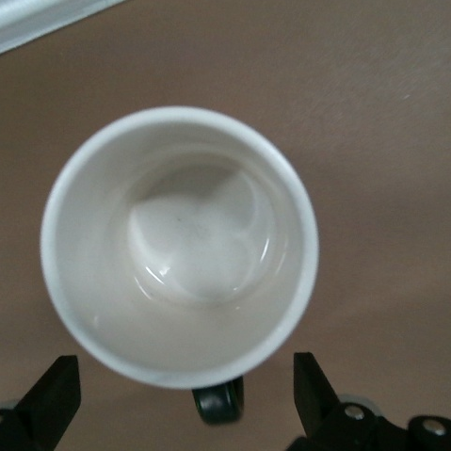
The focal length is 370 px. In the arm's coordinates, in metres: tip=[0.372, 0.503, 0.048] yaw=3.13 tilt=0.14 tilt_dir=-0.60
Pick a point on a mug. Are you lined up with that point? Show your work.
Mug: at (180, 246)
Where the gripper would land: (195, 341)
Error right in the picture: about -0.010 m
Error up in the picture: about 0.048 m
Picture right, in the arm's axes = (cos(yaw), sin(yaw)) = (cos(3.13), sin(3.13)) = (-1.000, 0.012)
Picture up, in the arm's axes = (-sin(yaw), cos(yaw)) = (-0.012, -1.000)
Move = error right * picture right + error up * picture up = -0.010 * (-1.000, 0.012) + 0.048 * (-0.012, -1.000) = (0.009, -0.048) m
Target = tip + move = (0.372, 0.503) + (0.009, -0.048) = (0.381, 0.455) m
Length of the move = sqrt(0.009^2 + (-0.048)^2) = 0.049 m
Lined up (within 0.02 m)? 0.049 >= 0.02, so no
